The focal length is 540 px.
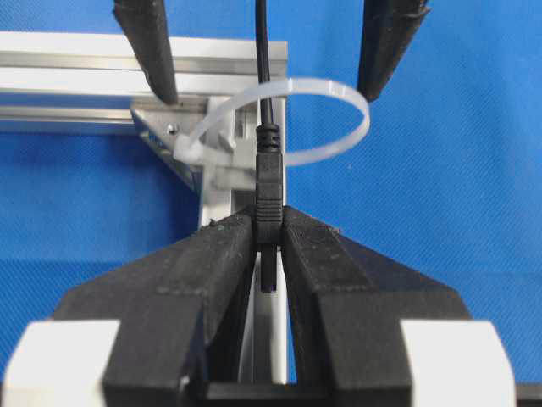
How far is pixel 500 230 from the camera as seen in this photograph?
0.213 meters

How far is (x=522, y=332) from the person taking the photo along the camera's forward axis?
7.66 inches

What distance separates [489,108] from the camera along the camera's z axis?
9.48 inches

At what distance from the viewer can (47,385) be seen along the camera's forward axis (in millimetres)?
61

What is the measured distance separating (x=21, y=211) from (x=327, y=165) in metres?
0.122

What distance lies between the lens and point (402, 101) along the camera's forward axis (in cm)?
24.0

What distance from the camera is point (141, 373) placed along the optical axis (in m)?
0.062

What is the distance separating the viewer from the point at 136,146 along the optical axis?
8.78 inches

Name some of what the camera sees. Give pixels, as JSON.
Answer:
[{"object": "wire", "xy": [262, 59]}]

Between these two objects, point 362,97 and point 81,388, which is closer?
point 81,388

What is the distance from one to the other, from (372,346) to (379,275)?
0.065 ft

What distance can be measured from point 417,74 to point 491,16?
2.30 inches

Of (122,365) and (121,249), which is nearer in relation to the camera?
(122,365)

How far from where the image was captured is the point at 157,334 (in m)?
0.067

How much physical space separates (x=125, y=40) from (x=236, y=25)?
0.214 ft

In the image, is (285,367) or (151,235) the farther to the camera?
(151,235)

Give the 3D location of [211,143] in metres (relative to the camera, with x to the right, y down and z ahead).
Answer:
(-0.017, -0.019, 0.185)

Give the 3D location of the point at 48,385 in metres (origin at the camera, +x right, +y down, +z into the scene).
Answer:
(-0.024, 0.021, 0.061)
